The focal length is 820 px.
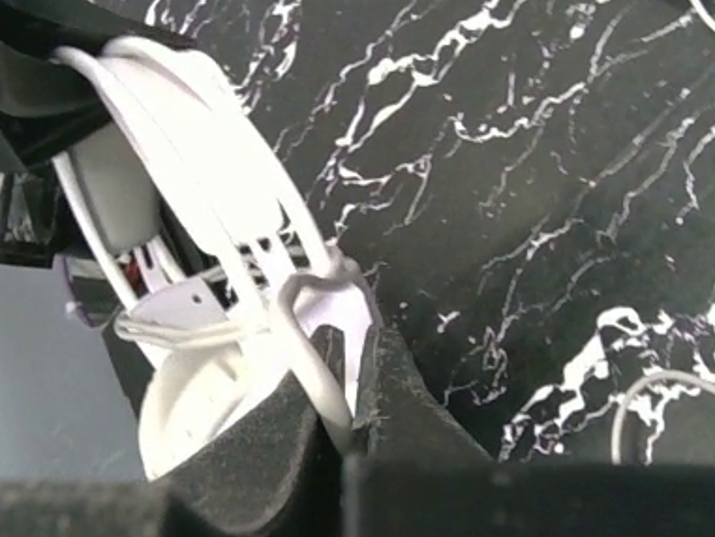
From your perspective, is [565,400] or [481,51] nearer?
[565,400]

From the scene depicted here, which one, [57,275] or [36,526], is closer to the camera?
[36,526]

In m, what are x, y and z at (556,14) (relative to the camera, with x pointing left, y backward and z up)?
(-0.104, -0.414, 0.132)

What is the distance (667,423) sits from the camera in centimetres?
35.2

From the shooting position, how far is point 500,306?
1.368ft

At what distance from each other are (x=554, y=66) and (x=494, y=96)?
3.7 centimetres

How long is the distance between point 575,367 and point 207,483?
1.068 feet

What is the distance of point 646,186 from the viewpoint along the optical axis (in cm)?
37.0

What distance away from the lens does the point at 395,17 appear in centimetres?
49.0

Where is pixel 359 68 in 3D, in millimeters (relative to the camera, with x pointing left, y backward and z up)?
(-2, -505, 125)

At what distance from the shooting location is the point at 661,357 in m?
0.357

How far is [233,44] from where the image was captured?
0.596 meters

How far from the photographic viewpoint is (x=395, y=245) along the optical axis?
46.9 cm

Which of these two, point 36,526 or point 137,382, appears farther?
point 137,382

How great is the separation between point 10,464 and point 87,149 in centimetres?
50.2

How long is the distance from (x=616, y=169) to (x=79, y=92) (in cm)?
24.0

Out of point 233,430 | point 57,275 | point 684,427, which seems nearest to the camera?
point 233,430

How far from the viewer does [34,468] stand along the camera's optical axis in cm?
71.1

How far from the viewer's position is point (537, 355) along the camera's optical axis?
0.398 metres

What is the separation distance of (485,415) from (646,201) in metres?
0.134

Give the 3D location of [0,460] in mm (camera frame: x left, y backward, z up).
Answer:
(321, -754, -173)

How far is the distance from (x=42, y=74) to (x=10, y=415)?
56.5cm

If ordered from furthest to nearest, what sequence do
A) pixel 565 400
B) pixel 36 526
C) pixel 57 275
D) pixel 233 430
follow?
pixel 57 275, pixel 565 400, pixel 233 430, pixel 36 526
